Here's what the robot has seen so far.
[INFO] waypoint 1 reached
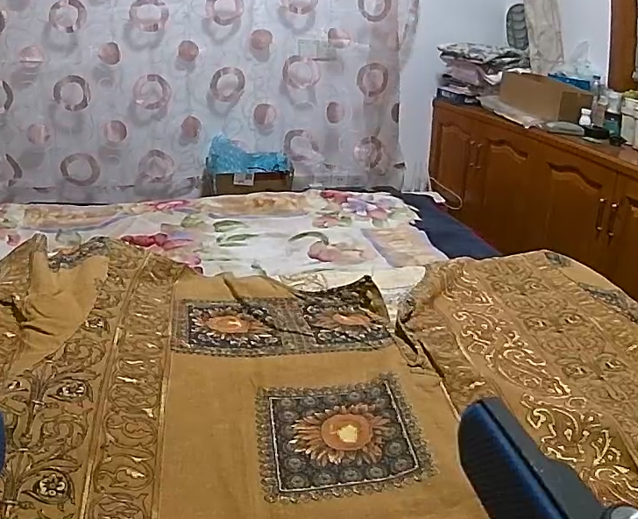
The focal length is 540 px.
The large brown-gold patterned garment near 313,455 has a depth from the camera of 0.28 meters.
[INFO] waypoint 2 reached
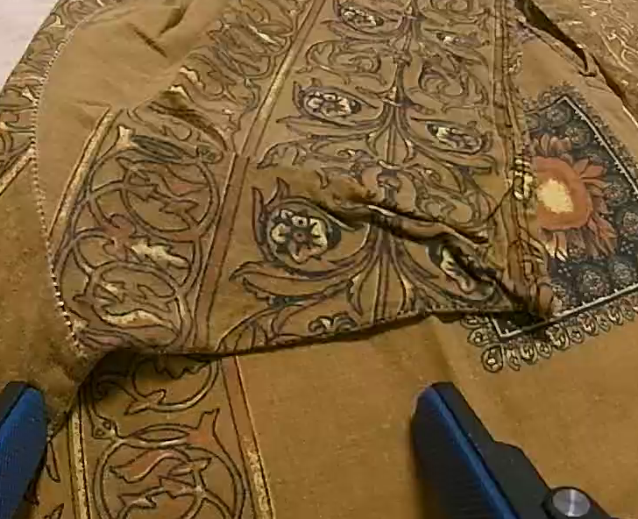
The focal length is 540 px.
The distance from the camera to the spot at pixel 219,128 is 0.14 meters.
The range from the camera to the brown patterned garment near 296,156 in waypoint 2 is 0.14 meters.
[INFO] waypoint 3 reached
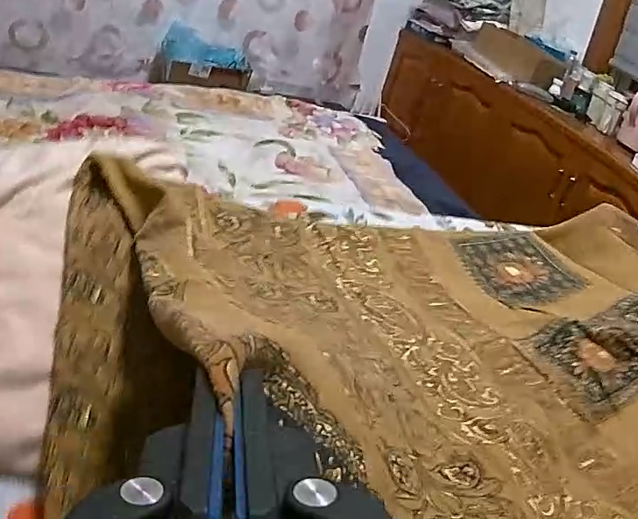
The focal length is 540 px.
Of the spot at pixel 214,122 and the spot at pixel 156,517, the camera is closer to the spot at pixel 156,517.
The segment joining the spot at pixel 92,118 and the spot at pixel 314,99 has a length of 1.26 meters.
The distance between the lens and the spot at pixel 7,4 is 1.48 meters.
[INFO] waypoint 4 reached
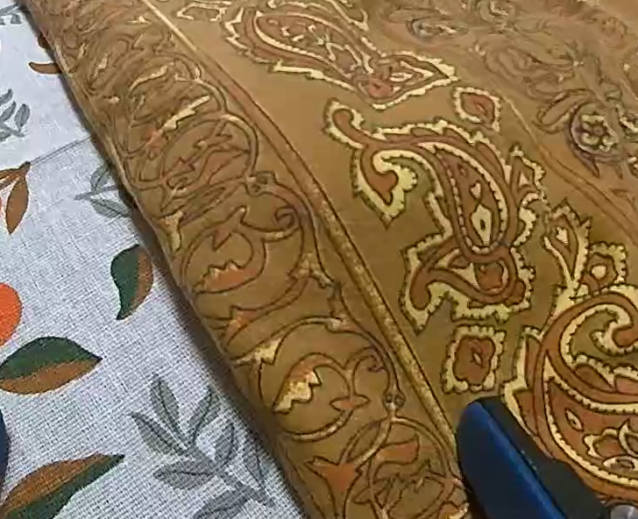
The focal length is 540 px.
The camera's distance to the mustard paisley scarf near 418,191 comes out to 0.12 meters.
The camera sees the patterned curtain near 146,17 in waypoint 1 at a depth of 1.77 meters.
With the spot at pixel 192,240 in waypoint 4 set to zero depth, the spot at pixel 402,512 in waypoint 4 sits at -0.02 meters.
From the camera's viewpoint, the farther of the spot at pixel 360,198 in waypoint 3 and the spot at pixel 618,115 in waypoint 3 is the spot at pixel 618,115 in waypoint 3.
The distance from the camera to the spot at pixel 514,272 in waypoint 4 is 0.12 meters.
